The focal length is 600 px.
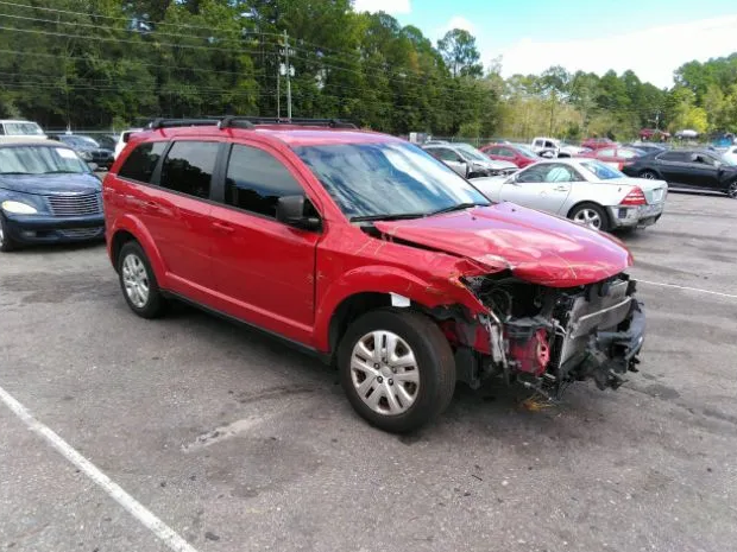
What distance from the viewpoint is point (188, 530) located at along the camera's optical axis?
283cm

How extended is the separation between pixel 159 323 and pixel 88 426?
204 centimetres

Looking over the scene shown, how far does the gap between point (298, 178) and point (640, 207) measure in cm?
832

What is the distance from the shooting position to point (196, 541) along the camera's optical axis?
2746mm

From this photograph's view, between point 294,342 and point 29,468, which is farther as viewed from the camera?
point 294,342

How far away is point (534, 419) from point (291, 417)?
1.60m

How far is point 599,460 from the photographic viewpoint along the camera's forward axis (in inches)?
137

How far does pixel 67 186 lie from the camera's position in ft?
29.9

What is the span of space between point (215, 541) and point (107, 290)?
4.99 meters

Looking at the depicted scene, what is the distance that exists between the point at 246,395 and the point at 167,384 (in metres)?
0.65

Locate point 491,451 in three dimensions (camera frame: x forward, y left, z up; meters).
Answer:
(3.56, -0.73, -1.04)

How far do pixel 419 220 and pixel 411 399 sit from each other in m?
1.19

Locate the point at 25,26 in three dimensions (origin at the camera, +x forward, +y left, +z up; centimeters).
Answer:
(5234, 2990, 2176)

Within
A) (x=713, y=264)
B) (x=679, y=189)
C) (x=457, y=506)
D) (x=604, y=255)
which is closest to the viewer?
(x=457, y=506)

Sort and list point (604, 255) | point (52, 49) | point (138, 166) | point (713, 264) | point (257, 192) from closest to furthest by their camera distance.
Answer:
point (604, 255) < point (257, 192) < point (138, 166) < point (713, 264) < point (52, 49)

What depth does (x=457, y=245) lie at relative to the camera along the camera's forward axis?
11.5 feet

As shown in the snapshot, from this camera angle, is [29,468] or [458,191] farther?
[458,191]

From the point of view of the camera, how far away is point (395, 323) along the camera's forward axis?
351 cm

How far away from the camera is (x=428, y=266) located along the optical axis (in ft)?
11.1

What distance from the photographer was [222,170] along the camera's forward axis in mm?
4717

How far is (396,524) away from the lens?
2.90m

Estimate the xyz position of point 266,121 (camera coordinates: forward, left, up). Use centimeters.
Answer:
(532, 90, 137)
